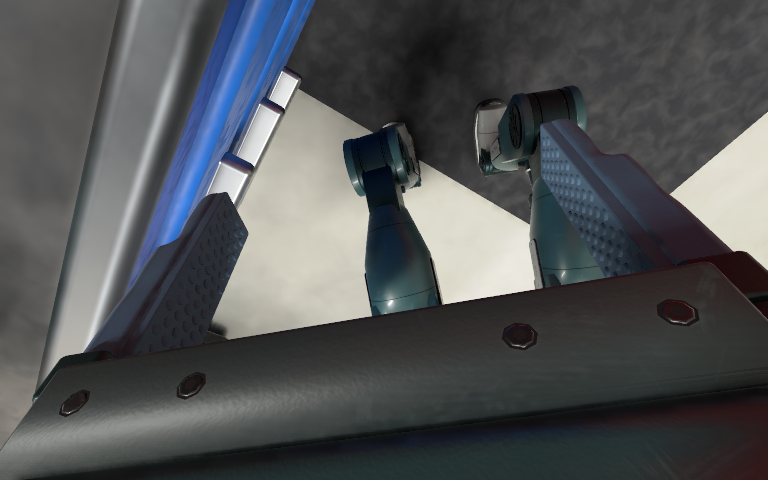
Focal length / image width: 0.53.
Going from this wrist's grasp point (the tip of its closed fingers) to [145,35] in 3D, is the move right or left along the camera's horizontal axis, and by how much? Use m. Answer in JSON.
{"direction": "left", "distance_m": 0.077}

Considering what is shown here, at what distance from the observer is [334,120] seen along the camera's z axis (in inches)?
44.94

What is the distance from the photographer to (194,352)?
7.1 cm

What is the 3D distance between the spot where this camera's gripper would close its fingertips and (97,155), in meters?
0.111

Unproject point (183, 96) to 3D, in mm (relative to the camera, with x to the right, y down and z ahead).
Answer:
(-72, -52, 152)

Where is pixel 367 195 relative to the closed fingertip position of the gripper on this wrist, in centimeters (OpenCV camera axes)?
(-2.7, -5.3, 54.2)

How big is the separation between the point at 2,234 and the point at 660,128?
53.51 inches

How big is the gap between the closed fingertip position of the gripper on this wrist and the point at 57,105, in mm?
127

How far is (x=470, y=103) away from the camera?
1097 mm

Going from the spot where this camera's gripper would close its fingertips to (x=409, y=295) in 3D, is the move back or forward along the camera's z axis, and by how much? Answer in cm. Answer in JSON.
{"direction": "forward", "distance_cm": 47.6}

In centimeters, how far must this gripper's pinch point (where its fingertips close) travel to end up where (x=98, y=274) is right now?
14.6

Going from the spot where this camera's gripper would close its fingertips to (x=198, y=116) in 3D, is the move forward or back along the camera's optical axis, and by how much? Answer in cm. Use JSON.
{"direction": "forward", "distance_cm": 22.6}

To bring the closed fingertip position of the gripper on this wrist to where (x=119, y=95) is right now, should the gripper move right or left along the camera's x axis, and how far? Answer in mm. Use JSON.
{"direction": "left", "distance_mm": 92}

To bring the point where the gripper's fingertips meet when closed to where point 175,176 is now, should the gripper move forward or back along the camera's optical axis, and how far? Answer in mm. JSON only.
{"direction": "forward", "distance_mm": 258}

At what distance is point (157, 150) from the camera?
0.162 meters

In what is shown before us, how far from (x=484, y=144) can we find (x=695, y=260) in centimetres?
105.8

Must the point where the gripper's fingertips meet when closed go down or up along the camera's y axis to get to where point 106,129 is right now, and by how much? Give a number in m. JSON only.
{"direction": "up", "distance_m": 0.020}

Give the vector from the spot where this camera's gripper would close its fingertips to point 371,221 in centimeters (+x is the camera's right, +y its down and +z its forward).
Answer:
(-2.0, -1.0, 53.3)

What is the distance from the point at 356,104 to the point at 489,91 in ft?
1.131

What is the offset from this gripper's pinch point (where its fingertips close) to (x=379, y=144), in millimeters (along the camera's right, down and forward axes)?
(-7, -138, 543)
